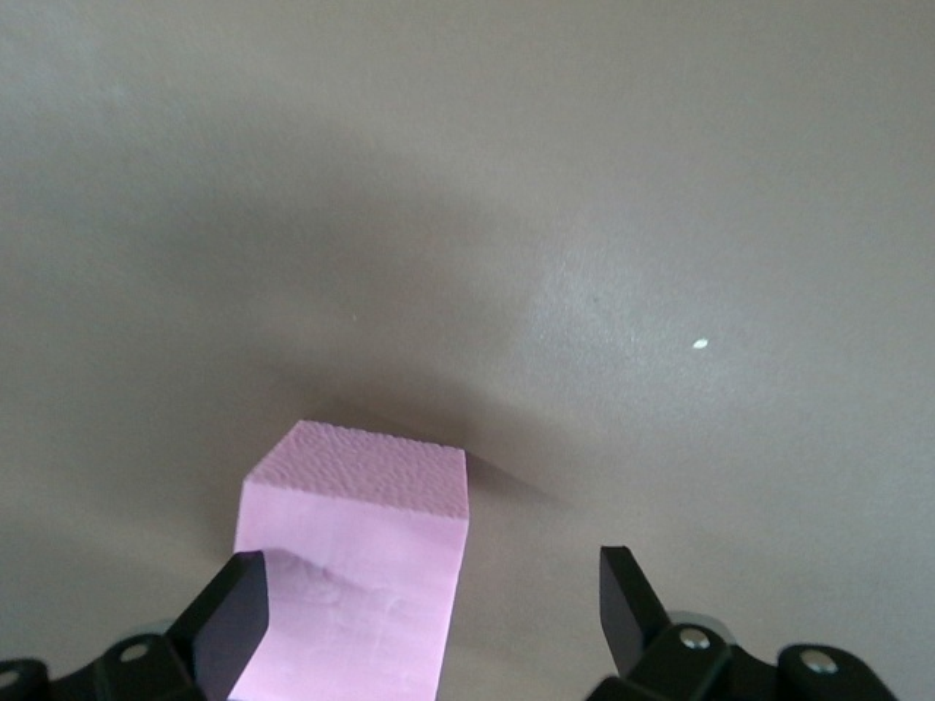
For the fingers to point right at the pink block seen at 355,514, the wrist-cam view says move up.
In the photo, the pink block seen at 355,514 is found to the left of the gripper.
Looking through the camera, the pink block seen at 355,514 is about 147 mm away.
